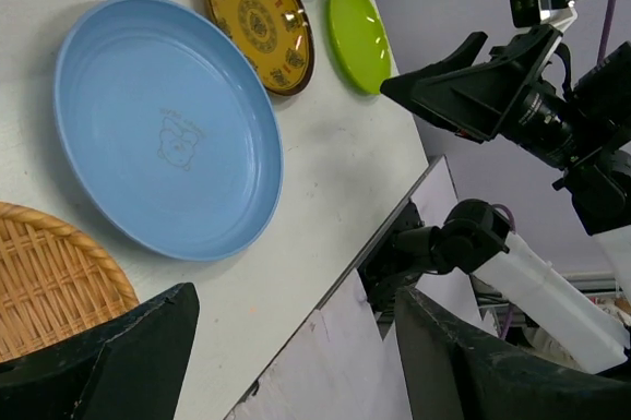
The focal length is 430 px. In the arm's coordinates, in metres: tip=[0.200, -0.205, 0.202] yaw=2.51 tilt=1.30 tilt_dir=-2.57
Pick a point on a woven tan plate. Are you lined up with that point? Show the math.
Woven tan plate: at (45, 283)
Going straight down, the gripper lands at: (72, 315)
Gap right in the image ≈ -0.018 m
Gap up in the image ≈ 0.016 m
Image right, in the arm's axes = (cos(yaw), sin(yaw)) = (cos(2.51), sin(2.51)) = (-0.807, 0.590)
Image up, in the arm's axes = (-sin(yaw), cos(yaw)) = (-0.590, -0.807)
Move = gap right * image right + gap up * image up = -0.018 * (-0.807, 0.590) + 0.016 * (-0.590, -0.807) = (0.005, -0.024) m
Goal = tip + move = (0.200, -0.205) + (0.005, -0.024) = (0.205, -0.229) m
Distance to move = sqrt(0.005^2 + (-0.024)^2) = 0.025 m
Lined up (within 0.02 m)? 0.025 >= 0.02, so no
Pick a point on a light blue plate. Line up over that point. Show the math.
Light blue plate: at (166, 121)
Going straight down, the gripper lands at: (72, 315)
Gap right in the image ≈ 0.056 m
Gap up in the image ≈ 0.155 m
Image right, in the arm's axes = (cos(yaw), sin(yaw)) = (cos(2.51), sin(2.51)) = (-0.807, 0.590)
Image up, in the arm's axes = (-sin(yaw), cos(yaw)) = (-0.590, -0.807)
Move = gap right * image right + gap up * image up = 0.056 * (-0.807, 0.590) + 0.155 * (-0.590, -0.807) = (-0.137, -0.092) m
Goal = tip + move = (0.200, -0.205) + (-0.137, -0.092) = (0.063, -0.297) m
Distance to move = sqrt((-0.137)^2 + (-0.092)^2) = 0.165 m
Lined up before moving (within 0.02 m)? 0.165 >= 0.02, so no
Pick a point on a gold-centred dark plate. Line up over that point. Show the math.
Gold-centred dark plate: at (260, 13)
Going straight down, the gripper lands at: (72, 315)
Gap right in the image ≈ 0.146 m
Gap up in the image ≈ 0.316 m
Image right, in the arm's axes = (cos(yaw), sin(yaw)) = (cos(2.51), sin(2.51)) = (-0.807, 0.590)
Image up, in the arm's axes = (-sin(yaw), cos(yaw)) = (-0.590, -0.807)
Move = gap right * image right + gap up * image up = 0.146 * (-0.807, 0.590) + 0.316 * (-0.590, -0.807) = (-0.304, -0.169) m
Goal = tip + move = (0.200, -0.205) + (-0.304, -0.169) = (-0.104, -0.374) m
Distance to move = sqrt((-0.304)^2 + (-0.169)^2) = 0.348 m
Lined up before moving (within 0.02 m)? 0.348 >= 0.02, so no
